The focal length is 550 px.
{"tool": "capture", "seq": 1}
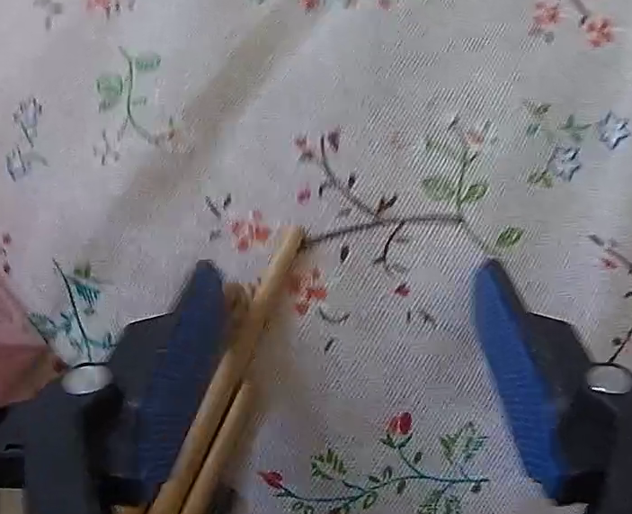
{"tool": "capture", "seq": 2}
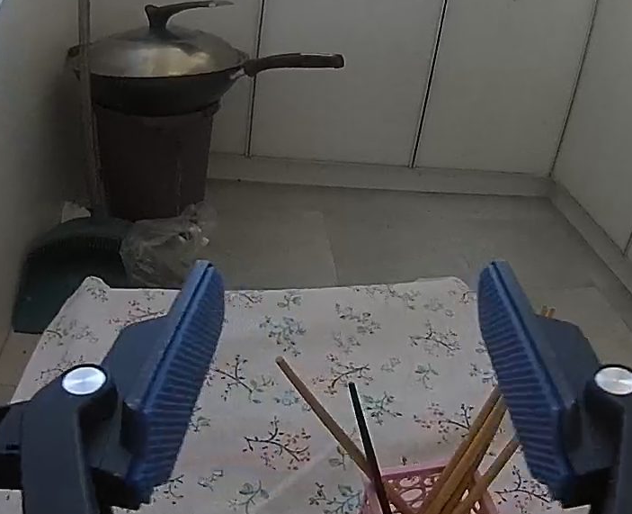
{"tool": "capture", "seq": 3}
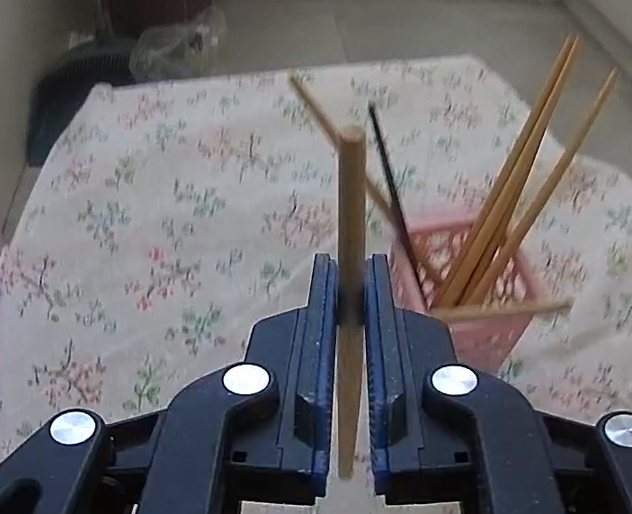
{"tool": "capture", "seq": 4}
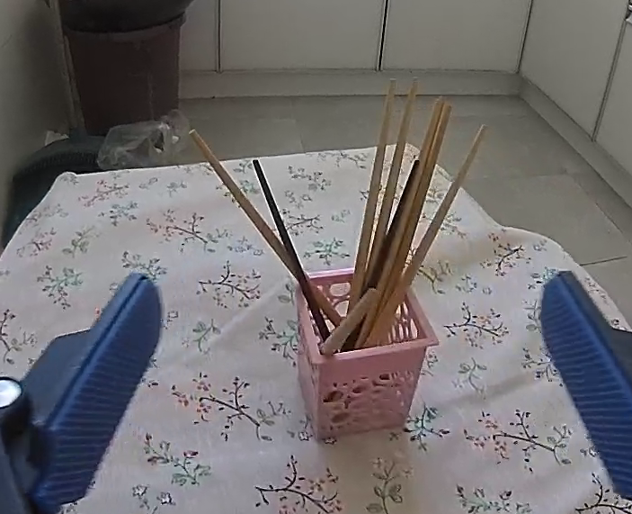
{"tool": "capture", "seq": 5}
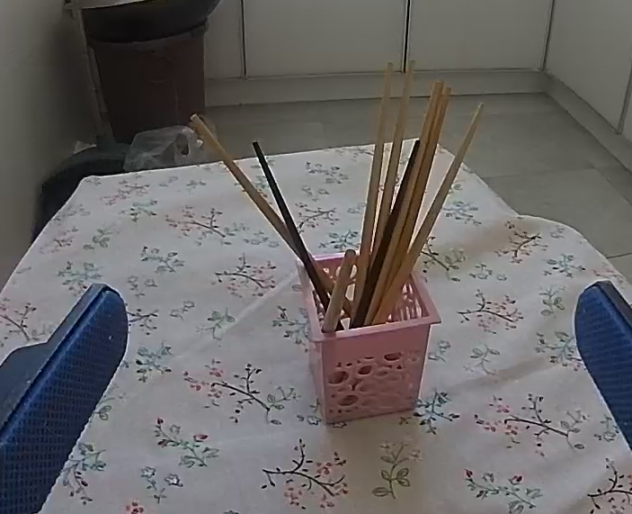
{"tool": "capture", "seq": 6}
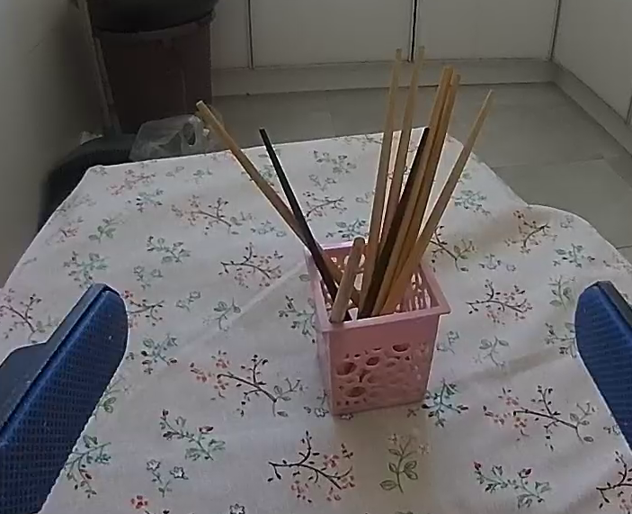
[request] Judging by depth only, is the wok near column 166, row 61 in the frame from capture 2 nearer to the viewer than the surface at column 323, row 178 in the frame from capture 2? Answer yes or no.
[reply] yes
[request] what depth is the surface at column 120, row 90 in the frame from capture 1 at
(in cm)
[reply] 14.4 centimeters
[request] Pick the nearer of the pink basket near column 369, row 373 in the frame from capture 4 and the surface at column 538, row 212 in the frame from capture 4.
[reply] the pink basket near column 369, row 373 in the frame from capture 4
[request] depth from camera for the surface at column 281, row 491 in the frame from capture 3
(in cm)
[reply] 7.6 centimeters
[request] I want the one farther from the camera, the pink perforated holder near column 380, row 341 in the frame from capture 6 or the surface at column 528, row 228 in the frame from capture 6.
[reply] the surface at column 528, row 228 in the frame from capture 6
